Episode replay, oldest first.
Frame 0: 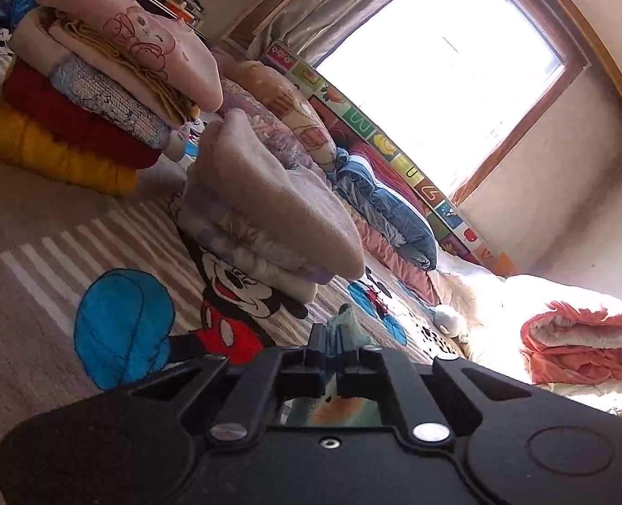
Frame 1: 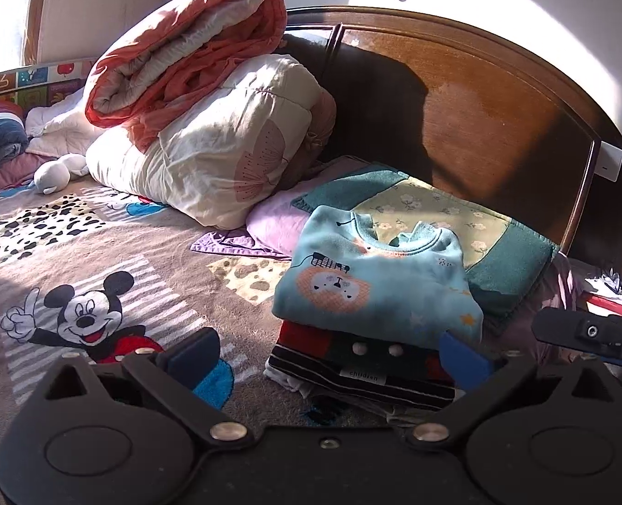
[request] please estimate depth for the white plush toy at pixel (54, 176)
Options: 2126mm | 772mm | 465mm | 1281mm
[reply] 772mm
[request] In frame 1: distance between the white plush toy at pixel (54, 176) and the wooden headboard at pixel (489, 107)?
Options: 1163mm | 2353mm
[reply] 1163mm
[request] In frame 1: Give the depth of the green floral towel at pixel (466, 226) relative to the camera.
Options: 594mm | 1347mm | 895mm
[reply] 594mm
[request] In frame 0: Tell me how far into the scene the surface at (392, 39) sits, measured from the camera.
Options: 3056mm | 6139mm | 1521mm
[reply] 1521mm
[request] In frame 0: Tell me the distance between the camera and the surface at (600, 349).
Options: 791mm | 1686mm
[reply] 791mm
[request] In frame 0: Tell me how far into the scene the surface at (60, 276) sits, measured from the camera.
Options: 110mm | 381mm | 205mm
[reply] 205mm
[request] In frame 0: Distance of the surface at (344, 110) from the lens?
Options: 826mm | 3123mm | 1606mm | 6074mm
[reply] 1606mm
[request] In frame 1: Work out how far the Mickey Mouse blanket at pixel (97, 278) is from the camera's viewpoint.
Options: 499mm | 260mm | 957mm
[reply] 499mm
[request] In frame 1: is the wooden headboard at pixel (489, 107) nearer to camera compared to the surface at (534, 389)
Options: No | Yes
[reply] No
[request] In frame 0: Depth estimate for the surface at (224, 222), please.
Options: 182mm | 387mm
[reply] 387mm
